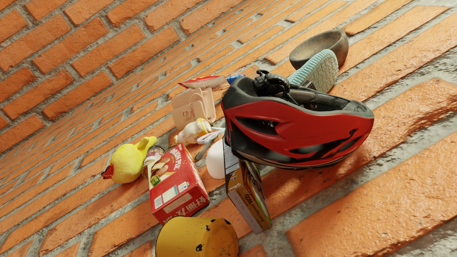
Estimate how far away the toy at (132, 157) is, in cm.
99.0
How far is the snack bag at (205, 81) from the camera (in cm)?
106.1
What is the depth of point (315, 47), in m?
0.879
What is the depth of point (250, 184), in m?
0.593
